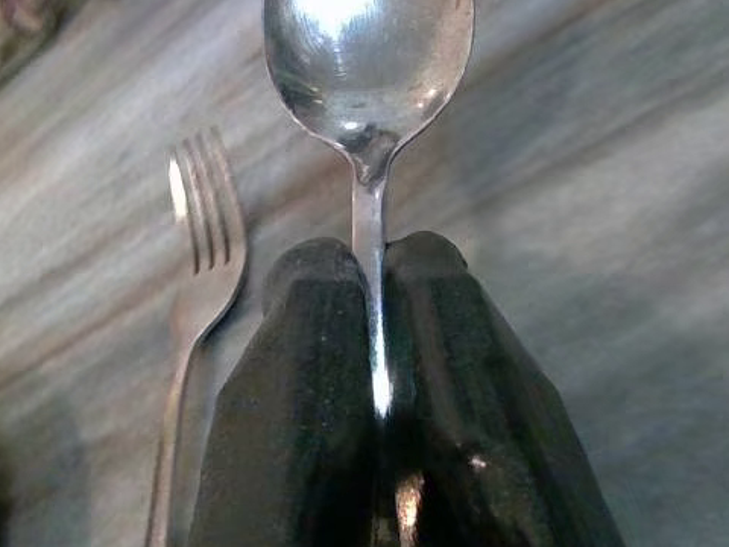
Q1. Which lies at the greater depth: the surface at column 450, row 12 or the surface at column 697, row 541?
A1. The surface at column 450, row 12

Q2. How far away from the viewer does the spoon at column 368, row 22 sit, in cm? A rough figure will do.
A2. About 12 centimetres

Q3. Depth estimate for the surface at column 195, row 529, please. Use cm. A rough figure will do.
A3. About 6 centimetres

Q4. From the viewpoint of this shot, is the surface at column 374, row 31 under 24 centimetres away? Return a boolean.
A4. True

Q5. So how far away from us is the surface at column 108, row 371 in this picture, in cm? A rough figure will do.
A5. About 15 centimetres

